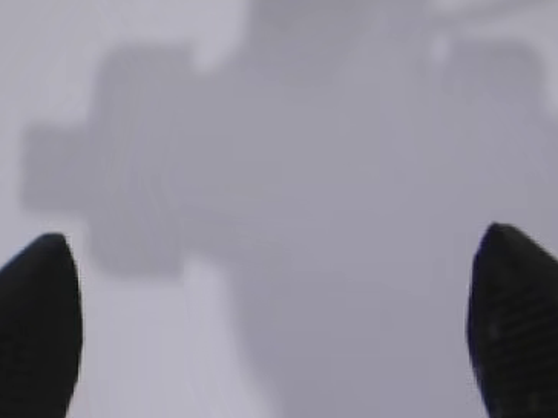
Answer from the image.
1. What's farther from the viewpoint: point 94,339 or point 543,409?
Point 94,339.
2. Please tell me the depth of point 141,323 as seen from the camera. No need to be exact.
0.15 metres.
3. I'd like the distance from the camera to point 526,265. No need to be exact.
0.10 metres.
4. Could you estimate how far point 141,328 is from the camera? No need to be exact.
0.15 metres.
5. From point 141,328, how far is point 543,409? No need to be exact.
0.08 metres.
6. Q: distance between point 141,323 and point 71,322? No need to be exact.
0.03 metres.
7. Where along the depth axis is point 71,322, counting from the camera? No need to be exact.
0.12 metres.
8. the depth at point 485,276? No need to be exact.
0.11 metres.
